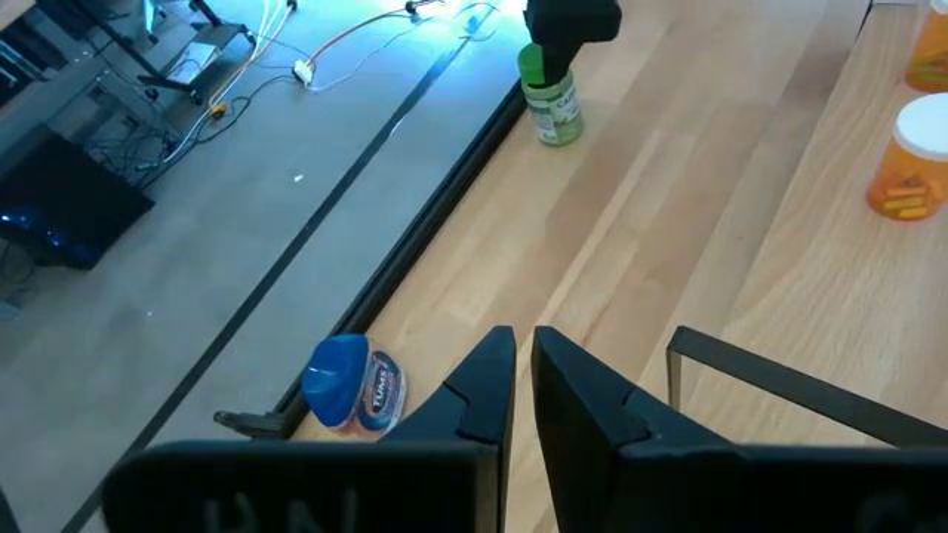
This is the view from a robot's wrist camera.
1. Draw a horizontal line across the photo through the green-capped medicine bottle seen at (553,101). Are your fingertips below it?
Yes.
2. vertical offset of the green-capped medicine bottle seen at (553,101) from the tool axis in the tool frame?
The up/down offset of the green-capped medicine bottle seen at (553,101) from the tool axis, in the tool frame, is 5.2 cm up.
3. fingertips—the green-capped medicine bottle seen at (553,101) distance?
About 39.5 cm from the green-capped medicine bottle seen at (553,101).
